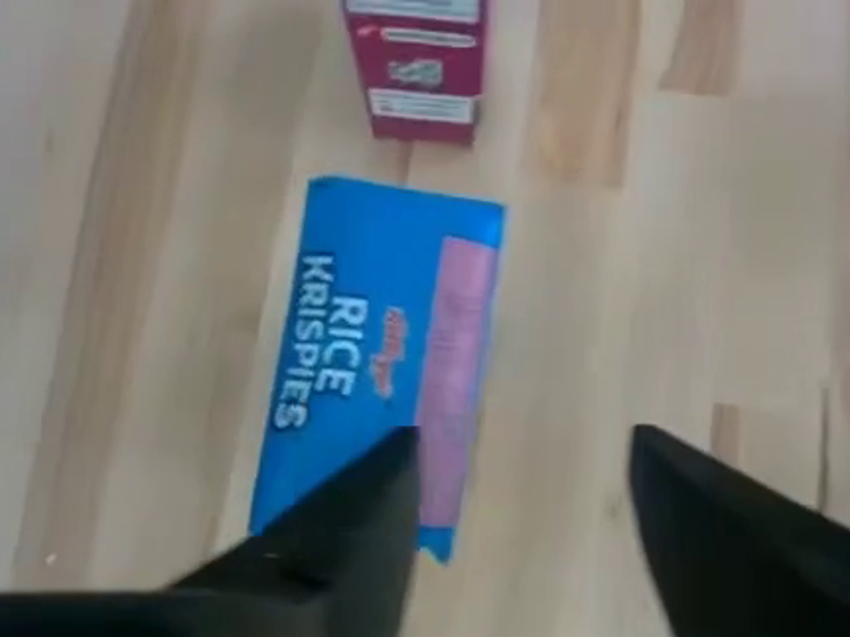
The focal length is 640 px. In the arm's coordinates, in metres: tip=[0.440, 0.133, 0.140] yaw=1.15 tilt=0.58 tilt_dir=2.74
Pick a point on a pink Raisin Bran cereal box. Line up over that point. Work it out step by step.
Pink Raisin Bran cereal box: at (415, 36)
Spot straight below the gripper: (511, 478)
Offset right in the image ≈ -0.031 m
Offset up in the image ≈ 0.126 m
Image right, in the arm's axes = (cos(yaw), sin(yaw)) = (cos(1.15), sin(1.15)) = (0.408, 0.913)
Image up, in the arm's axes = (-sin(yaw), cos(yaw)) = (-0.913, 0.408)
Move = offset right × image right + offset up × image up = -0.031 × (0.408, 0.913) + 0.126 × (-0.913, 0.408) = (-0.128, 0.023) m
Goal = tip + move = (0.440, 0.133) + (-0.128, 0.023) = (0.312, 0.156) m
Distance to move = √((-0.128)² + 0.023²) = 0.130 m
Lined up before the move (within 0.02 m)? 0.130 ≥ 0.02, so no
